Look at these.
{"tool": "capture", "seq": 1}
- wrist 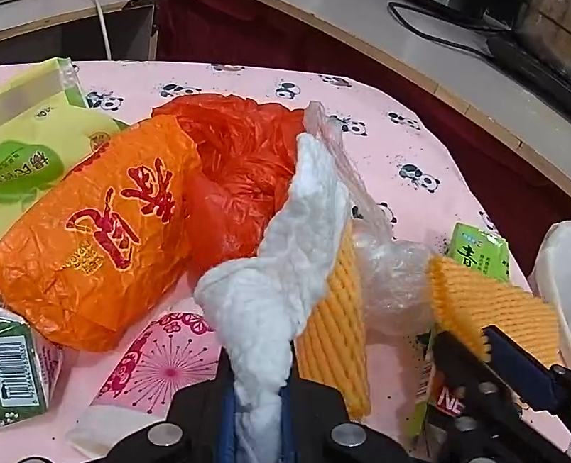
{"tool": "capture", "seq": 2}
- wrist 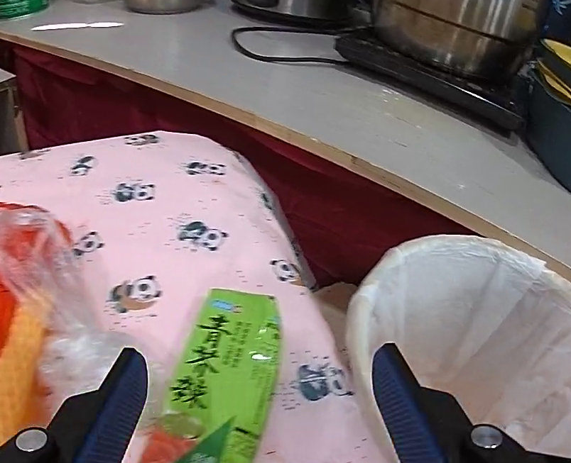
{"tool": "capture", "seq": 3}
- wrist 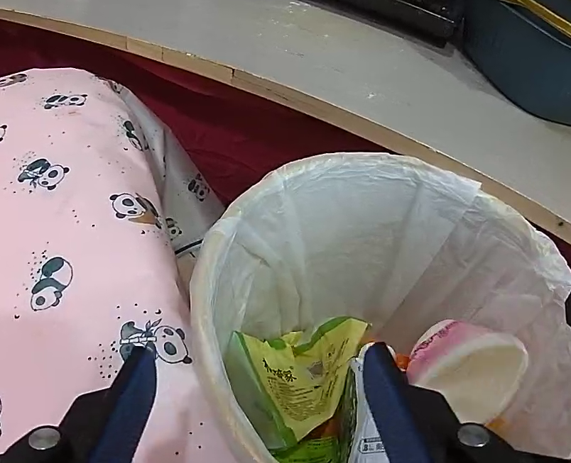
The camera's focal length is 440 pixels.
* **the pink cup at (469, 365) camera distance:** 23 centimeters
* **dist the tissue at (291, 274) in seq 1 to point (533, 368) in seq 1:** 12 centimeters
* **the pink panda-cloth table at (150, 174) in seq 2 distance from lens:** 38 centimeters
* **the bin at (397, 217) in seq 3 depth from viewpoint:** 32 centimeters
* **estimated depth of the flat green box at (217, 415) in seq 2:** 21 centimeters
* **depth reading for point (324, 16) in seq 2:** 72 centimeters
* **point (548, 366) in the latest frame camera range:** 24 centimeters
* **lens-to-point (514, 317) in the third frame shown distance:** 28 centimeters
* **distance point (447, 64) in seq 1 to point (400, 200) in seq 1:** 30 centimeters
